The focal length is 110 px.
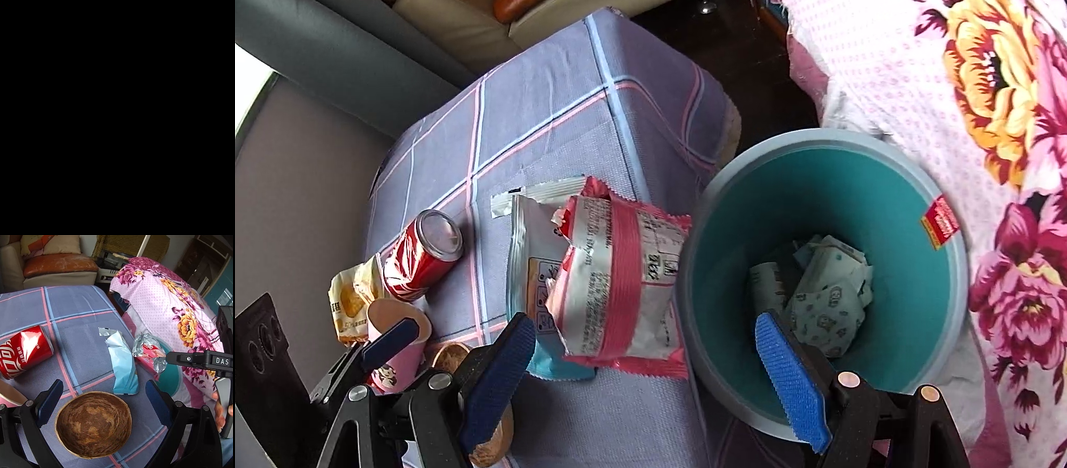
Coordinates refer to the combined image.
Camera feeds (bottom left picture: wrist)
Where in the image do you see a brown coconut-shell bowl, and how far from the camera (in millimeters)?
(94, 424), 142 millimeters

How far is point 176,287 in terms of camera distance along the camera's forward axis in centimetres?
46.7

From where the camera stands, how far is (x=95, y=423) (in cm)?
14.3

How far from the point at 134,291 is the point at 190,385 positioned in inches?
19.70

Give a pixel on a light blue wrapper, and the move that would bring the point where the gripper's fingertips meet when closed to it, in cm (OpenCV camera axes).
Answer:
[122, 363], offset (2.6, -1.5, 4.9)

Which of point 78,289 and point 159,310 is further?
point 159,310

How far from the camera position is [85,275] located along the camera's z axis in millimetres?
746

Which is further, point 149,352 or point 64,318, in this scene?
point 64,318

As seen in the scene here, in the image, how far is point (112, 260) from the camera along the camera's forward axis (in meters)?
1.127

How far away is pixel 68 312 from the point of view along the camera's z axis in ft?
0.764

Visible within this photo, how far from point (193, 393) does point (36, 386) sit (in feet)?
1.697

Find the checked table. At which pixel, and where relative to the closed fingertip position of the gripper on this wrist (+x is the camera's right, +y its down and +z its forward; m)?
[74, 310], offset (-0.086, -0.138, 0.113)

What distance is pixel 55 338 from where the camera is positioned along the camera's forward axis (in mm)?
188

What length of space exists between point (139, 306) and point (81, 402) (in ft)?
1.597

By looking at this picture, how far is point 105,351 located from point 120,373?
0.207 feet

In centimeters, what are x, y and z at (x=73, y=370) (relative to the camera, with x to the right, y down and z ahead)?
(-7.2, 3.3, 17.4)

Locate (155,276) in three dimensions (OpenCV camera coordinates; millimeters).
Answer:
(219, -394, 460)

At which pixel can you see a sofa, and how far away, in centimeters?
[53, 269], 54.3 centimeters

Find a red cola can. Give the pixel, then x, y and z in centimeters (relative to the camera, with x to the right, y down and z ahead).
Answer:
(23, 353), at (-12.8, 0.3, 11.3)

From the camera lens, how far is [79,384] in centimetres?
16.7

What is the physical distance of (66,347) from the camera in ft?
0.622

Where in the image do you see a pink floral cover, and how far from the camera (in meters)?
(178,310), 0.370 meters
